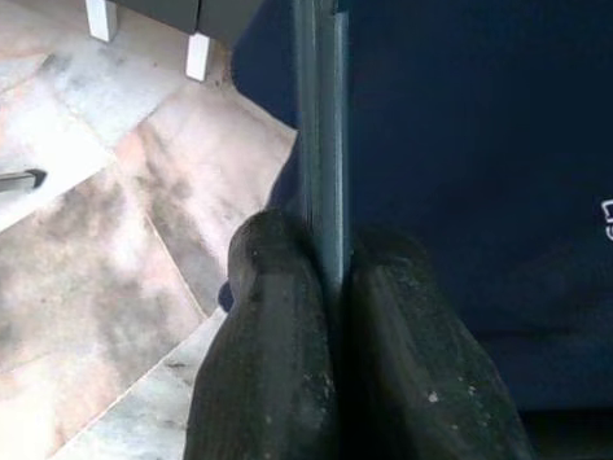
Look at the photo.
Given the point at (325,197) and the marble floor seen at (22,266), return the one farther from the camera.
The marble floor seen at (22,266)

